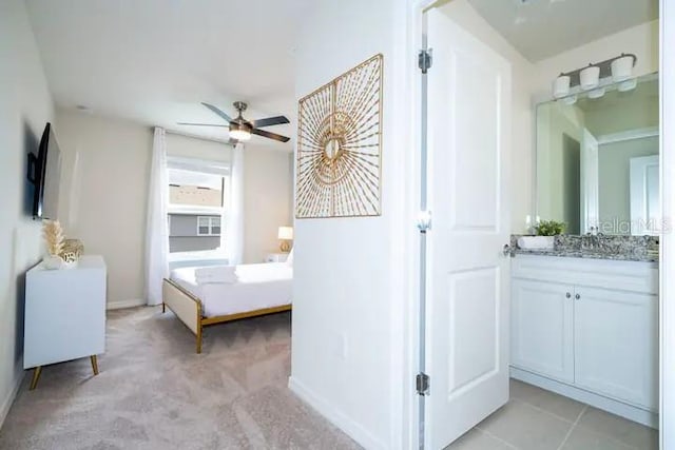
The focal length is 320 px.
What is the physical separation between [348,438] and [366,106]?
1.72m

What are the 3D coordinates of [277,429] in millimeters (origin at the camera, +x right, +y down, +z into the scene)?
(-322, 1106, 1728)

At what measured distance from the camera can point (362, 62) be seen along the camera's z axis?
169 centimetres

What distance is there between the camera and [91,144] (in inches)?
163

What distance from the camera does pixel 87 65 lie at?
2.86 metres

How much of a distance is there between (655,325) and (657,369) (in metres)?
0.25

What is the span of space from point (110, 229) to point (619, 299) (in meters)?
5.29

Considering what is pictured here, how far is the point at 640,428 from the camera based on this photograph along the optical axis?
1752 mm

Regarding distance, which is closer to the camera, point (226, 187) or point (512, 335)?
point (512, 335)

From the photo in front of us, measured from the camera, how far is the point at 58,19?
87.9 inches

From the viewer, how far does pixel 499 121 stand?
1867mm

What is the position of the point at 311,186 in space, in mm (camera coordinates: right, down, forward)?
(-167, -253, 2070)

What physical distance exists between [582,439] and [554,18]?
8.33ft

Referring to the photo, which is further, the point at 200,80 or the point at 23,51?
the point at 200,80

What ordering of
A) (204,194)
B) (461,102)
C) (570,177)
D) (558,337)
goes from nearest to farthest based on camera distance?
(461,102) → (558,337) → (570,177) → (204,194)

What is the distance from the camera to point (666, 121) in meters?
0.88

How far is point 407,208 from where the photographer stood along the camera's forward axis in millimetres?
1468

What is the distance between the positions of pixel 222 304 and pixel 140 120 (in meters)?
2.99

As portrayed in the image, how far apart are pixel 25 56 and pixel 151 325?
266 centimetres

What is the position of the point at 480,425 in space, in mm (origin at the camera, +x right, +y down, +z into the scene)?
(790, 1108, 1768)

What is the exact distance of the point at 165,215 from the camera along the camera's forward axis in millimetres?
4543

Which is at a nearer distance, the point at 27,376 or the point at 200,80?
the point at 27,376

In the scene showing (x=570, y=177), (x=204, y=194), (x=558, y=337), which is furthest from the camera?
(x=204, y=194)
